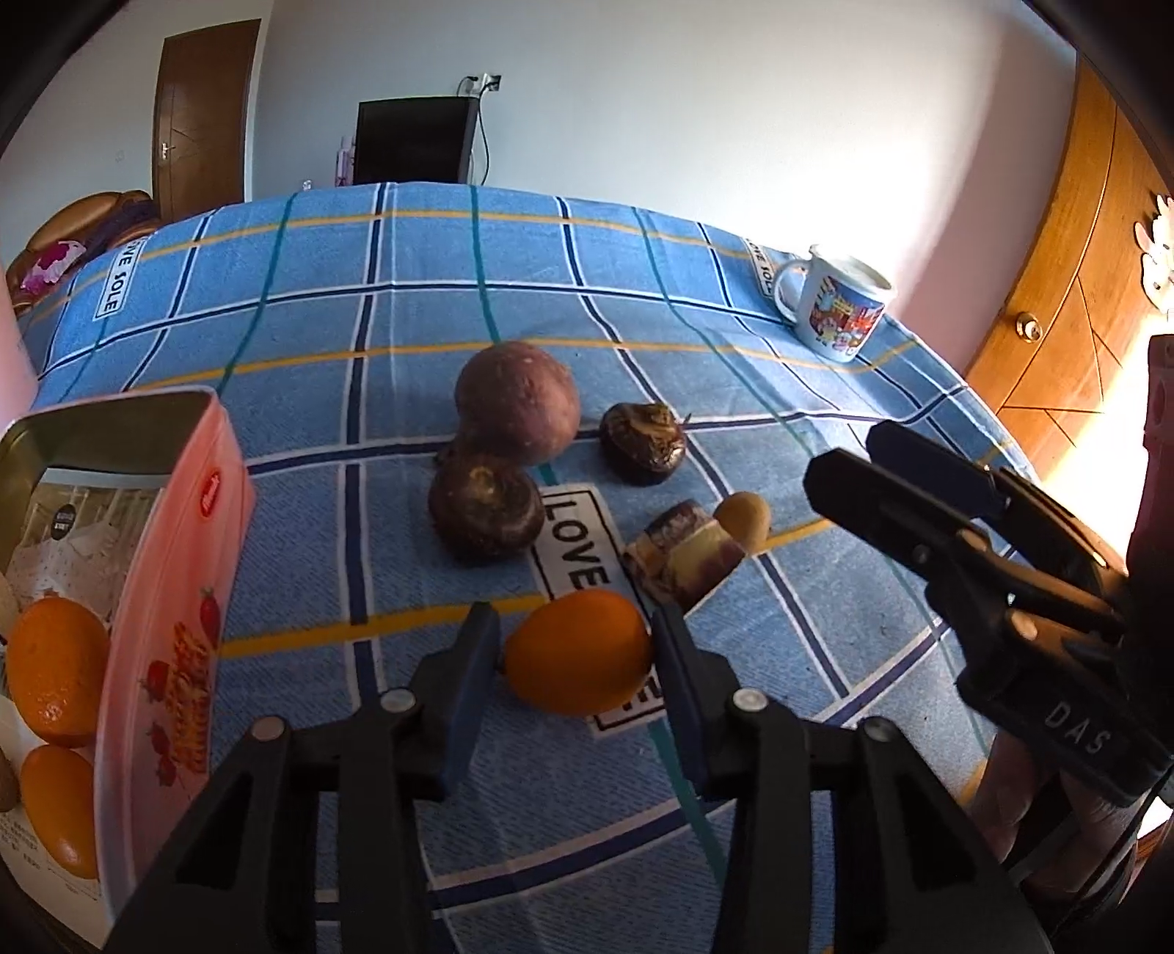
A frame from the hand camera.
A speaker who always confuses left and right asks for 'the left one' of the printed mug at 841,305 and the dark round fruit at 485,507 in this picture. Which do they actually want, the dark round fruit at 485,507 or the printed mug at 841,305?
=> The printed mug.
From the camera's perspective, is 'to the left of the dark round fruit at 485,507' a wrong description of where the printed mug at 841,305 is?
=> Yes.
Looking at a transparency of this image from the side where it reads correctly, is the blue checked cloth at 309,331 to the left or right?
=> Left.
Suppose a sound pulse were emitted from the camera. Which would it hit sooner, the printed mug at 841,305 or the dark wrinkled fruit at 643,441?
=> The dark wrinkled fruit.
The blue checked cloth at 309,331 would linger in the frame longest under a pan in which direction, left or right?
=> Left.
